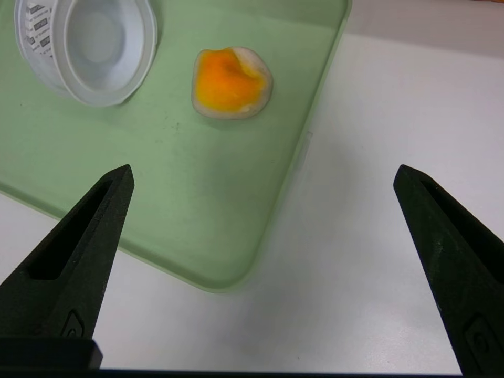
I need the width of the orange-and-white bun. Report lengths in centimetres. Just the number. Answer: 6.0
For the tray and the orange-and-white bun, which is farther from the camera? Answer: tray
